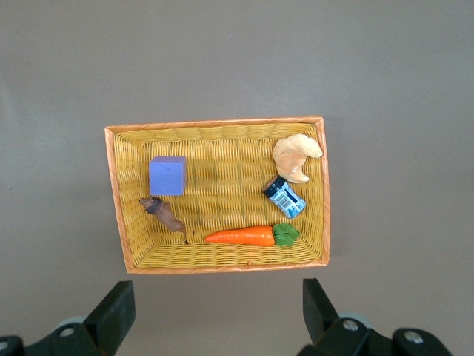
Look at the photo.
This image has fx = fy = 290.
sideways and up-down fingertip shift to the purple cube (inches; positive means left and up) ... (4.5, 1.4)
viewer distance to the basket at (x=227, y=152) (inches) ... 22.6
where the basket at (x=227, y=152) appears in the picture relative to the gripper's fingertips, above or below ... above
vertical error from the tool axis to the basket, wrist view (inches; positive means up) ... 2.6
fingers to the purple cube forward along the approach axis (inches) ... 14.2
